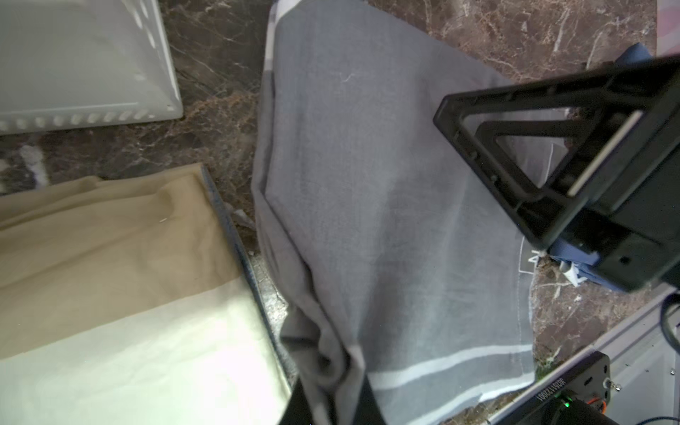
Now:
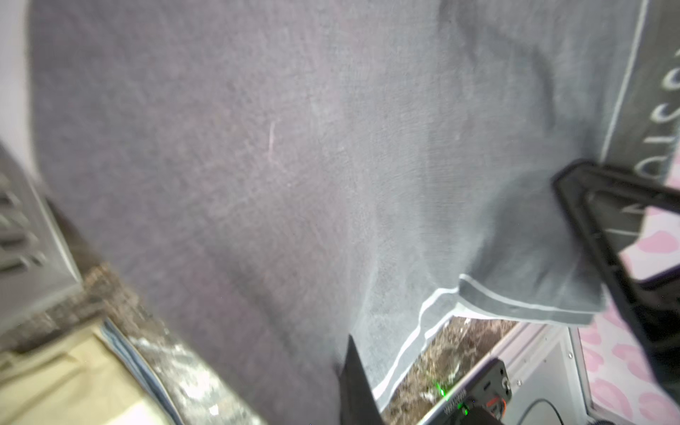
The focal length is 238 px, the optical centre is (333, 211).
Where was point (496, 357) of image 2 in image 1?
[598, 351]
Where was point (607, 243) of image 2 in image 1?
moved
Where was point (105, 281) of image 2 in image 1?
[208, 121]
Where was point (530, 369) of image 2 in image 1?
[631, 375]
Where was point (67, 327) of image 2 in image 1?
[157, 164]
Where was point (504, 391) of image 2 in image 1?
[603, 392]
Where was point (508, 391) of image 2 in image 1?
[607, 393]
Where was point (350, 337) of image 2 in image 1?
moved
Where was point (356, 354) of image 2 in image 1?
moved
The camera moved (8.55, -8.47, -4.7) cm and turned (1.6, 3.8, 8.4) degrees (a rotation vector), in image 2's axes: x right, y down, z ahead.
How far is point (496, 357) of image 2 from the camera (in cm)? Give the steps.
In image 1: (598, 351)
Lens distortion: small, but non-square pixels can throw off triangulation
Depth ≈ 36.4 cm
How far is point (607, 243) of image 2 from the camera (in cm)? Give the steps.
In image 1: it moved, so can't triangulate
Depth ≈ 11.6 cm
